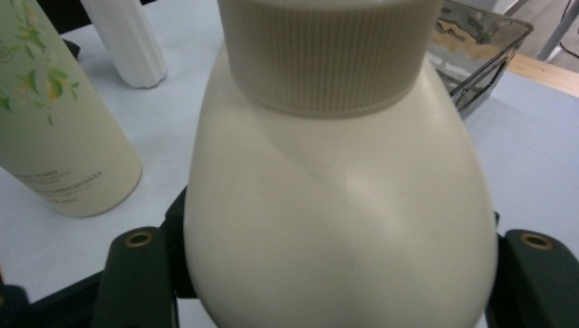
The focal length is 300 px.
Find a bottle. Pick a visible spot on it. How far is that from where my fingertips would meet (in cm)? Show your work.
Where the fingertips would meet: pixel (312, 181), depth ≈ 11.2 cm
Bottle: pixel (118, 17), depth ≈ 29.8 cm
Forward = object depth - fingertip depth = 29.8 - 11.2 = 18.6 cm
Right of the fingertips ≈ -18.2 cm
Down from the fingertips ≈ -15.5 cm
Straight-line distance = sqrt(forward^2 + right^2 + down^2) = sqrt(18.6^2 + (-18.2)^2 + (-15.5)^2) = 30.3 cm
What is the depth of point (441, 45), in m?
0.336
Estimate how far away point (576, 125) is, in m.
0.288
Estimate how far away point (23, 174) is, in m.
0.200
